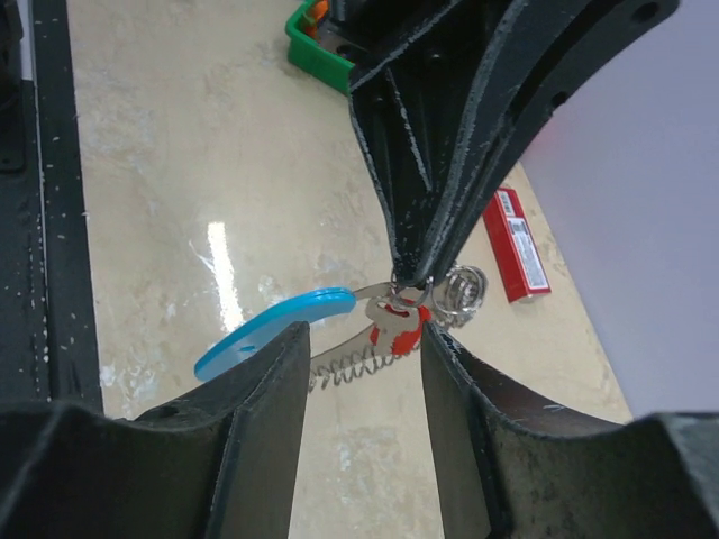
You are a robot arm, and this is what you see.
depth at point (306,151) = 0.64 m
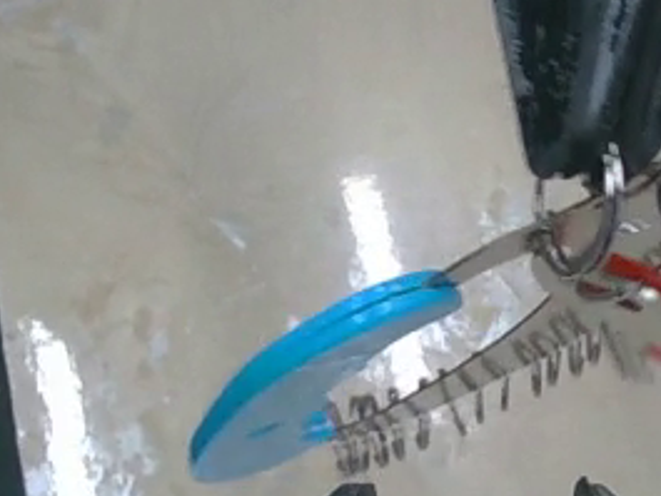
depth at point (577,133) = 0.12 m
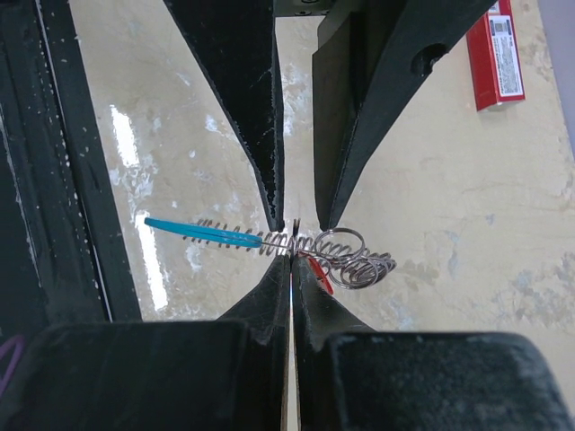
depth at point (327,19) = 0.12 m
